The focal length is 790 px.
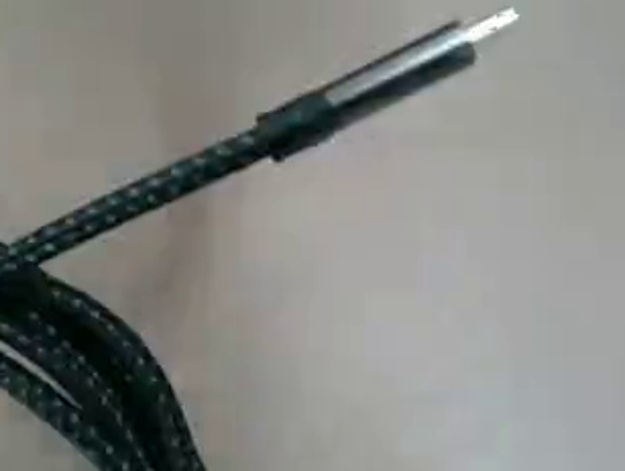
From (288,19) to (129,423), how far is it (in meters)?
0.179

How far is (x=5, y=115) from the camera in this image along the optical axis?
295mm

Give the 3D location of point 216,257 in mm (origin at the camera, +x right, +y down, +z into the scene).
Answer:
(-36, 9, 292)

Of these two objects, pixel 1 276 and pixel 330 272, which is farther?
pixel 330 272

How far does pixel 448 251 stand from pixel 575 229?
0.045 metres

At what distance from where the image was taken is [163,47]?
0.289m

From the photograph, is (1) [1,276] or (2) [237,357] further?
(2) [237,357]

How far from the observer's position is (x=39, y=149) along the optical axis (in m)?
0.293

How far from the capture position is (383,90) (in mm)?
146

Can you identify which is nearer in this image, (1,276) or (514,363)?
(1,276)

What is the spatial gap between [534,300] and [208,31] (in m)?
0.152

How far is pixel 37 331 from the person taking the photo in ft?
0.472

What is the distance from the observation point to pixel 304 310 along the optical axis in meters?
0.293

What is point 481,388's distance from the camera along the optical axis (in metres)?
0.294

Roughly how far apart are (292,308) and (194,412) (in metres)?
0.055

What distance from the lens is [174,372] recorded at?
11.61 inches

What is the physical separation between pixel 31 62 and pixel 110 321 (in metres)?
0.178

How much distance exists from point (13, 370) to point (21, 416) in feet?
0.564

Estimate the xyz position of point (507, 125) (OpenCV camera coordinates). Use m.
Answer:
(0.067, -0.038, 0.286)

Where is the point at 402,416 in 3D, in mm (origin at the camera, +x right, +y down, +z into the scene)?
(33, 68, 296)

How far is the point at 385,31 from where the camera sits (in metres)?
0.282
